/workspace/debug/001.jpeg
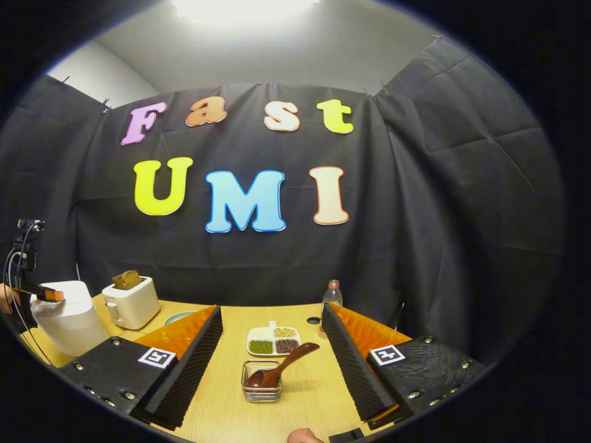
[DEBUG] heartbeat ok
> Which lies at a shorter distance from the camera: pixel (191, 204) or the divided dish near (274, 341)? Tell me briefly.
The divided dish near (274, 341) is closer to the camera.
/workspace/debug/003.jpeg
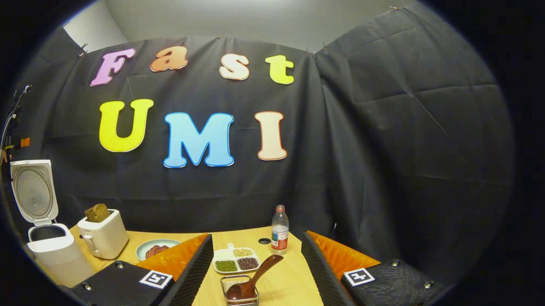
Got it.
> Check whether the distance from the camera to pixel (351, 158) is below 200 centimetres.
Yes
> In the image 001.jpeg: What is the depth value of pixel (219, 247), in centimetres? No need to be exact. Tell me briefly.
Approximately 81 centimetres.
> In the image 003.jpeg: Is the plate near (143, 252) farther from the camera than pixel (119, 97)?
No
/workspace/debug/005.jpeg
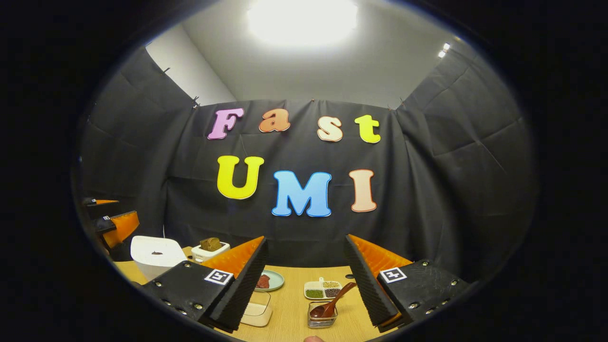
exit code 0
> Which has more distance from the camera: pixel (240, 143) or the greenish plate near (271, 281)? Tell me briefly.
Pixel (240, 143).
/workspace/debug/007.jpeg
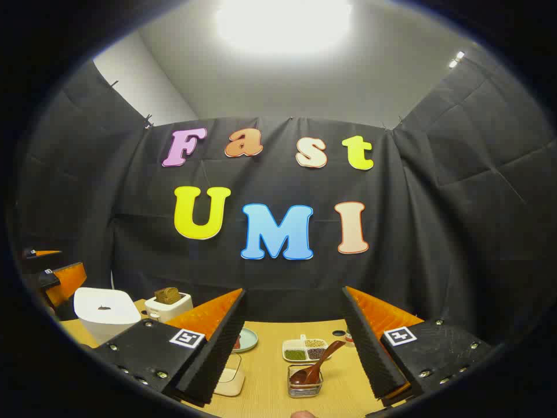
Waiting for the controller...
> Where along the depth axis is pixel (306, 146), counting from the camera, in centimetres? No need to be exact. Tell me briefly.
106 centimetres, roughly.
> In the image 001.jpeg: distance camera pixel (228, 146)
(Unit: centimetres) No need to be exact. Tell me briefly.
84 centimetres or so.
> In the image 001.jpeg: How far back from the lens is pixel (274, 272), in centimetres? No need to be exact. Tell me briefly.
Approximately 83 centimetres.
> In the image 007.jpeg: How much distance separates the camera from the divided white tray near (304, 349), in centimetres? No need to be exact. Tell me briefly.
Around 45 centimetres.
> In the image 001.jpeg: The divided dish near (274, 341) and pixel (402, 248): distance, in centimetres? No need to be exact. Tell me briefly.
About 65 centimetres apart.
